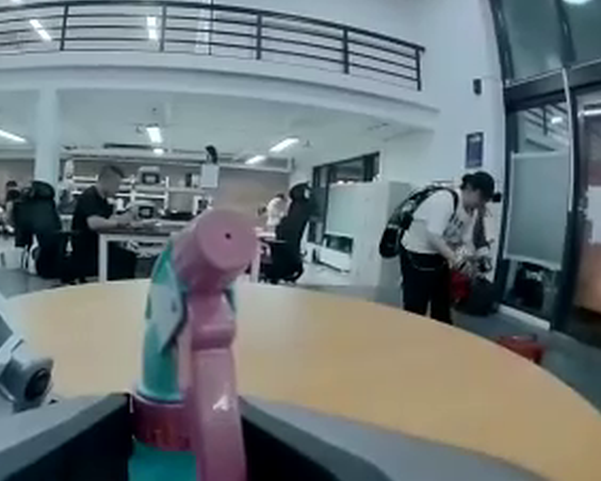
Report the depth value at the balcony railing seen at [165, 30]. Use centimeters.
338.7 cm.

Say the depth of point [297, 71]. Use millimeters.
3811 mm.

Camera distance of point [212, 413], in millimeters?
79 mm.

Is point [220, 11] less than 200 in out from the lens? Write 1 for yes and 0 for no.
1

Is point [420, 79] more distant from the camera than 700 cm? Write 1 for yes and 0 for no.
0

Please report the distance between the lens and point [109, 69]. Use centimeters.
306.0 cm.

